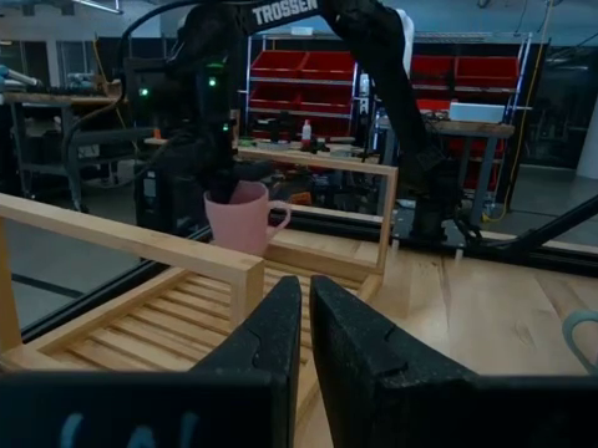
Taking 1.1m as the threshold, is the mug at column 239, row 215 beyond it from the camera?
No.
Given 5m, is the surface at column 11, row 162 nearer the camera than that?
Yes.
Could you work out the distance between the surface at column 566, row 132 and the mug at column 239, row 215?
About 4.71m.
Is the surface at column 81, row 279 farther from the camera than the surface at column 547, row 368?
Yes.
